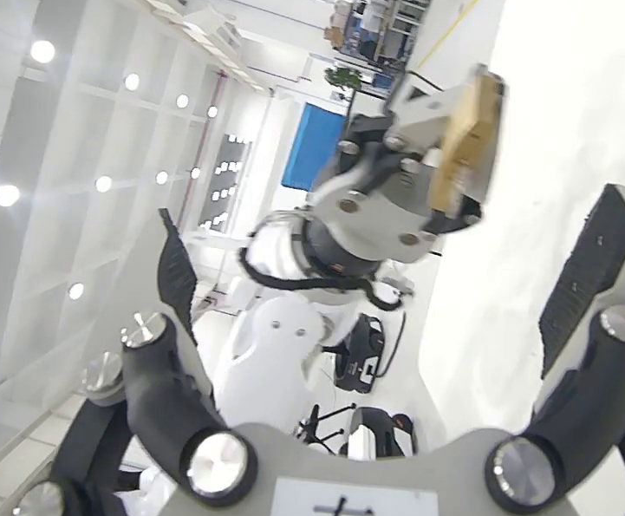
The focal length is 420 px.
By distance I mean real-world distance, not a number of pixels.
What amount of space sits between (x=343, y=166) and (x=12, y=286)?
5.161 metres

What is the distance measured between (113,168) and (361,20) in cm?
386.3

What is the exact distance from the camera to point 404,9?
17.202 ft

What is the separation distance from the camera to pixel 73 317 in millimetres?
5451

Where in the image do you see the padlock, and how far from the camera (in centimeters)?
(466, 139), 14.3 centimeters

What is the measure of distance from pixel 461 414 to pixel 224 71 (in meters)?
6.847

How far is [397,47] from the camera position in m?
5.411

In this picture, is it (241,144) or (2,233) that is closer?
(2,233)

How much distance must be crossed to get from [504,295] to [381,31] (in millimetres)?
5908

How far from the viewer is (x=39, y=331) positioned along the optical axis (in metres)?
4.998

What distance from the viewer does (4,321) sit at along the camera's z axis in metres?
4.468

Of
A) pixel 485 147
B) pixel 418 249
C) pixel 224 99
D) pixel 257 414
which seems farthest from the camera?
pixel 224 99

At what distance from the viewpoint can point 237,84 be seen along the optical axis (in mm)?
6335

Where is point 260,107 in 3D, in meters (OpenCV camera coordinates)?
(-0.793, -2.348, 6.363)

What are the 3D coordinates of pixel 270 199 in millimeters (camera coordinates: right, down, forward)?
(-609, -924, 6562)

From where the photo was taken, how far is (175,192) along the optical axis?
21.583ft

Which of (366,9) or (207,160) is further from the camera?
(207,160)

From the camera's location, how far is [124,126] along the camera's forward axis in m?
5.180
